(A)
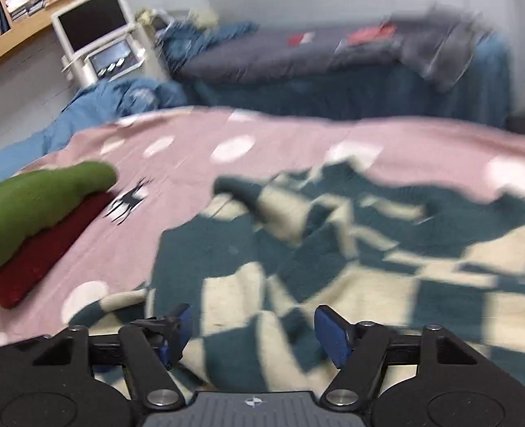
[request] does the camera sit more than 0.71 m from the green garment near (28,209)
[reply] no
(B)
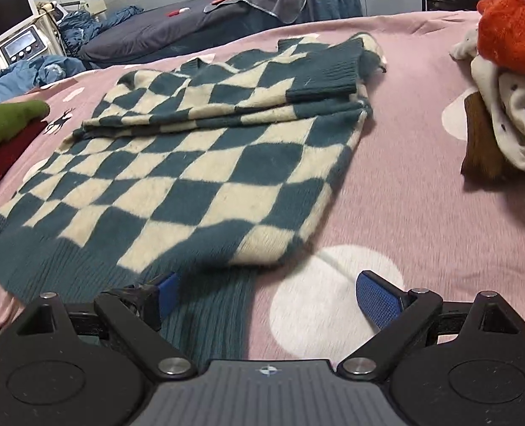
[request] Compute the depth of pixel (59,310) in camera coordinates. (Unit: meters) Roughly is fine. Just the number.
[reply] 0.07
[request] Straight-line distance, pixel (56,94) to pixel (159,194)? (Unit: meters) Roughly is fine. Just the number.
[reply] 0.78
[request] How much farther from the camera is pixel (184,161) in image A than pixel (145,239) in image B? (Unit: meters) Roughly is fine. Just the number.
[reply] 0.27
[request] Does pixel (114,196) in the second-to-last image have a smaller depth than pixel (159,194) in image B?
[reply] no
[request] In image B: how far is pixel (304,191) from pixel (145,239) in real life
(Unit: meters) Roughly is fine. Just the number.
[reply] 0.12
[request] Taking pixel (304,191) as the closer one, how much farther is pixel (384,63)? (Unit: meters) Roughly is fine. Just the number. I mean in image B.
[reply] 0.12
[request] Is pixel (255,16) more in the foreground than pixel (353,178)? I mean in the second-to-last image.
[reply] no
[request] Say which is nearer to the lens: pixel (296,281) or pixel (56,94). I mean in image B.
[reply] pixel (296,281)
